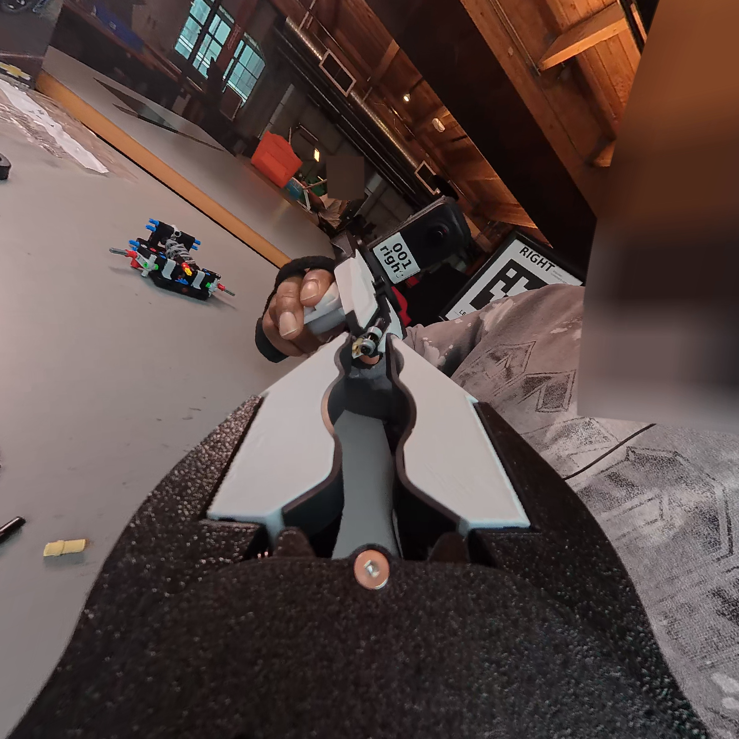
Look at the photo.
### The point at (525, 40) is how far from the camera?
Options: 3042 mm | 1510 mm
3042 mm

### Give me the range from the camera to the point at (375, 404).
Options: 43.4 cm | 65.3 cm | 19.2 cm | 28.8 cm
43.4 cm

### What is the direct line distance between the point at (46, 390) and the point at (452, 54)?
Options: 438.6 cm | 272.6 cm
438.6 cm

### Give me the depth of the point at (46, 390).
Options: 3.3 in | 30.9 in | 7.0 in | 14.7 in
7.0 in

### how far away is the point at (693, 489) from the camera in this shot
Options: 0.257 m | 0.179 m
0.179 m

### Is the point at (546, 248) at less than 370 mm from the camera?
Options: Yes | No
No

